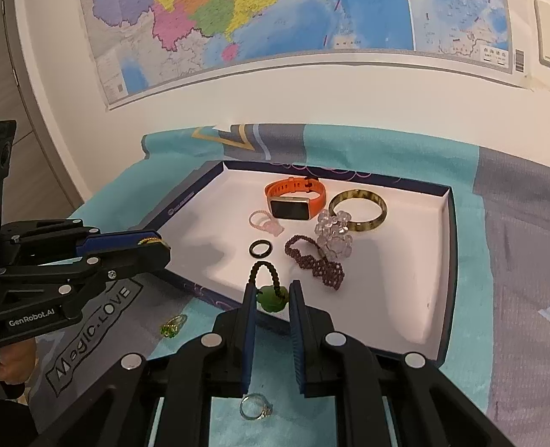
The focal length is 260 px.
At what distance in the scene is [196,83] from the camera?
16.69 inches

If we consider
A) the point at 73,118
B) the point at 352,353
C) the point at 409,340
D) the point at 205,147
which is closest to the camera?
the point at 352,353

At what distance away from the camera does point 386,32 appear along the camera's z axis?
235 mm

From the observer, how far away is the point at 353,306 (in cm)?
18.5

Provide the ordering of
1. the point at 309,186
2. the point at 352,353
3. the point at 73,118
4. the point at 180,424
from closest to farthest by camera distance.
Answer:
the point at 180,424
the point at 352,353
the point at 309,186
the point at 73,118

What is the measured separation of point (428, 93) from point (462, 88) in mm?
49

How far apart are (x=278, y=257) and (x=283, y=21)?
0.317 metres

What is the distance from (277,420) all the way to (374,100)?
1.188ft

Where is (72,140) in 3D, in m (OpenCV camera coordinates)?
(-0.967, -0.403, 0.922)

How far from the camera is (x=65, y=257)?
0.137m

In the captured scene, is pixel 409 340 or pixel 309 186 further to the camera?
pixel 309 186

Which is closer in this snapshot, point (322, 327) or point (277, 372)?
point (322, 327)

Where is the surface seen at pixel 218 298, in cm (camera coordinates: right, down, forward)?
(-4.3, 5.6, 18.7)

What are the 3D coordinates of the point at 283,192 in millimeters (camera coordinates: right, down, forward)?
(10, -38, 312)

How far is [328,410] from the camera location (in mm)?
130

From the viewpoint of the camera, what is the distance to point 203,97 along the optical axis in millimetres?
438

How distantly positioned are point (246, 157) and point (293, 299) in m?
0.380

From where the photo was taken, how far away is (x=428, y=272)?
0.191 metres

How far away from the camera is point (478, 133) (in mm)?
248

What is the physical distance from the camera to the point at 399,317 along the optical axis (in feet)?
0.553

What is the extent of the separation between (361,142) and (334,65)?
11.5 centimetres

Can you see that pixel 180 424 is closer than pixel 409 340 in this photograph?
Yes

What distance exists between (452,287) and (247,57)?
0.401 meters
